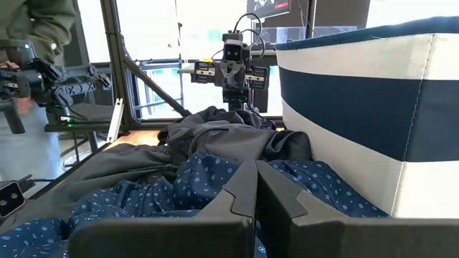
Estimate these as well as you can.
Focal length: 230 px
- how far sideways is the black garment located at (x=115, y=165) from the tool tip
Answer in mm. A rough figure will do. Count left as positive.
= 219
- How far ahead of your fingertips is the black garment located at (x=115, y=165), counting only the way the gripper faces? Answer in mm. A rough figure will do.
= 264
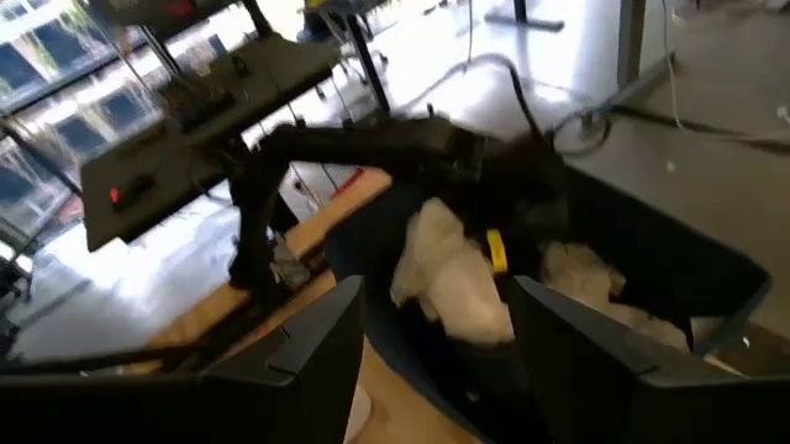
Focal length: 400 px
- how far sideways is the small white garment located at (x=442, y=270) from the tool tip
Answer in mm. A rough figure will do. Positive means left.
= -34
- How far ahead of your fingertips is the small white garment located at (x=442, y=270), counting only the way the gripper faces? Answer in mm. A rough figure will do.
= 299
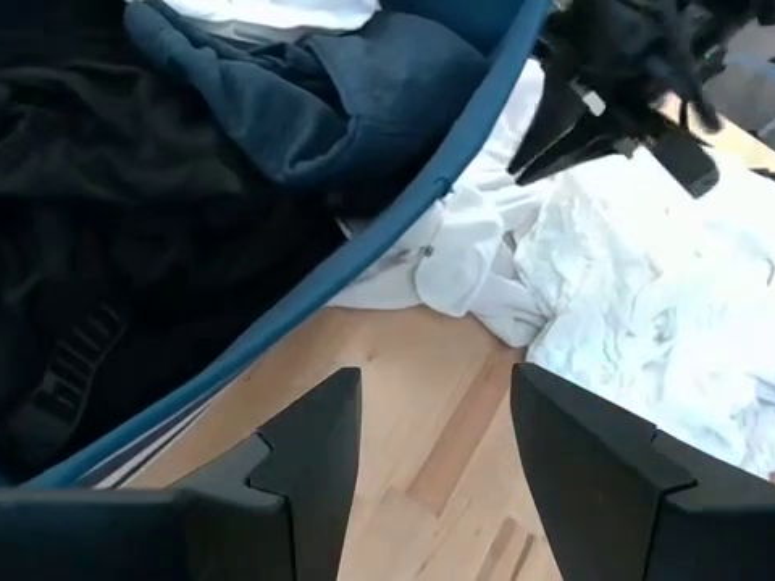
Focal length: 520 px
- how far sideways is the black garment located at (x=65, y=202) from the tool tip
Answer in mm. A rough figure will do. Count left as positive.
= 158
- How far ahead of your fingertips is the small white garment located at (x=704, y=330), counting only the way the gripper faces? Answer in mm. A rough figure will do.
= 299
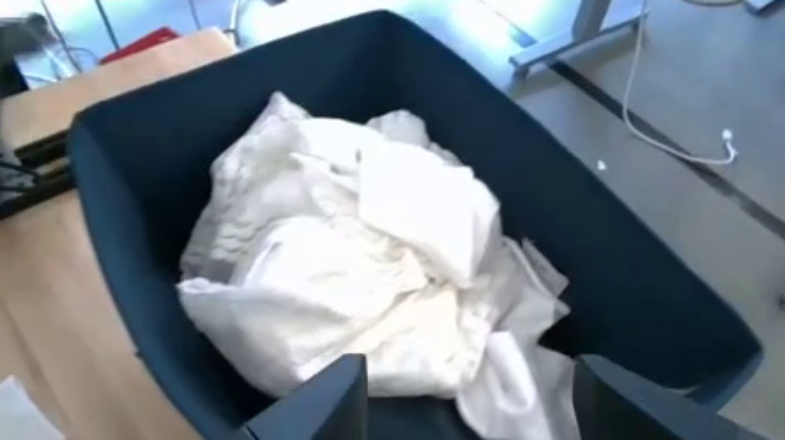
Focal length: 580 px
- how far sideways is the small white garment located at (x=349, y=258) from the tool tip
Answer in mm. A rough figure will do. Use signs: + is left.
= 54
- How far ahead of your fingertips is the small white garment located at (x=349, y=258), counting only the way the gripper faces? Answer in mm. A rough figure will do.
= 239
